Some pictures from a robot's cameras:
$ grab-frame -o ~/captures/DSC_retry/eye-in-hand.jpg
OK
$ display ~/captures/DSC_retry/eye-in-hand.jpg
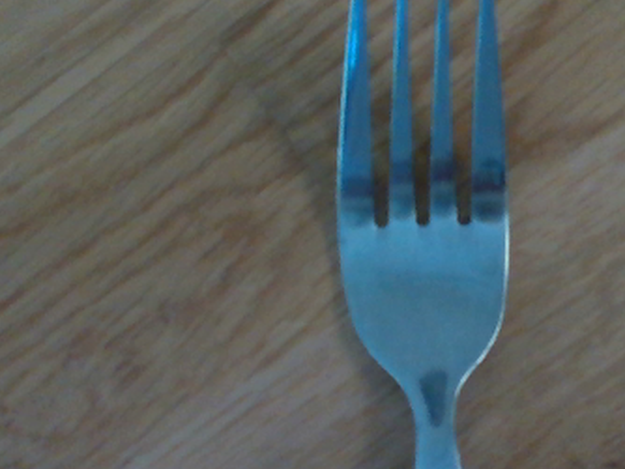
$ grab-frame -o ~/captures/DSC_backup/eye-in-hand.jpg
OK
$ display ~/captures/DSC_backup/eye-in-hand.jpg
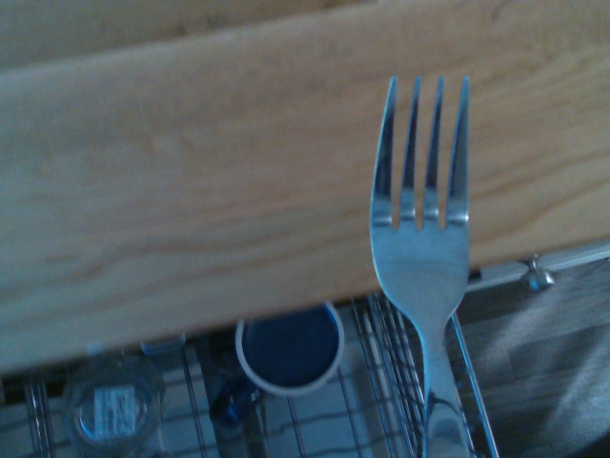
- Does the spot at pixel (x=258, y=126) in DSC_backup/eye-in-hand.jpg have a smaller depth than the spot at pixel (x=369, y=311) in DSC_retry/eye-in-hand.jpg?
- No.
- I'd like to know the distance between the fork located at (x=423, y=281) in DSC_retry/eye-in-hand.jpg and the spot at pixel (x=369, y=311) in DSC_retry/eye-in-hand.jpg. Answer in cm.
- 1.0 cm.
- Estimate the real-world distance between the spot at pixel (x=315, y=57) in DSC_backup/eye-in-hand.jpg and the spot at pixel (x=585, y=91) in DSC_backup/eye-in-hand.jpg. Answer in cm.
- 13.3 cm.
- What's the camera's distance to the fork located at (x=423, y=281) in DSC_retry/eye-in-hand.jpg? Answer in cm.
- 17.7 cm.
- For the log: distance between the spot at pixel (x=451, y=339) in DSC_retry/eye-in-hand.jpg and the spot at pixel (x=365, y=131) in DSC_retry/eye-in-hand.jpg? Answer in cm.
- 3.5 cm.
